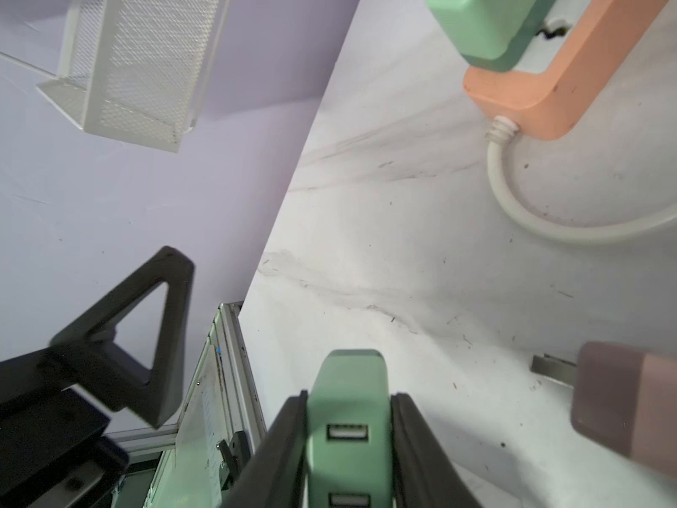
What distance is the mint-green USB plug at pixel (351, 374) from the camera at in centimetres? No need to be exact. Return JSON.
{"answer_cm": 10}
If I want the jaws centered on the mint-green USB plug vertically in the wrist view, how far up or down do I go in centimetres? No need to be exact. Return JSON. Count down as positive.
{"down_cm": -1}
